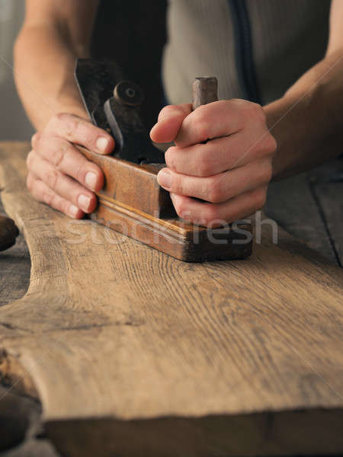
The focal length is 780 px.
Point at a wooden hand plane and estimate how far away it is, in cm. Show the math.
Location: (141, 170)
Edges: (81, 59), (196, 260)
Size in the image = √((196 - 81)² + (260 - 59)²) = 232 px
Physical size ≈ 18.0 cm
Depth = focal length · physical size / size in the image = 780 · 18.0 / 232 = 60.5 cm
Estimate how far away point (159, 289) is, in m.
0.509
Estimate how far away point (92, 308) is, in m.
0.481
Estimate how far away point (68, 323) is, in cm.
46.3
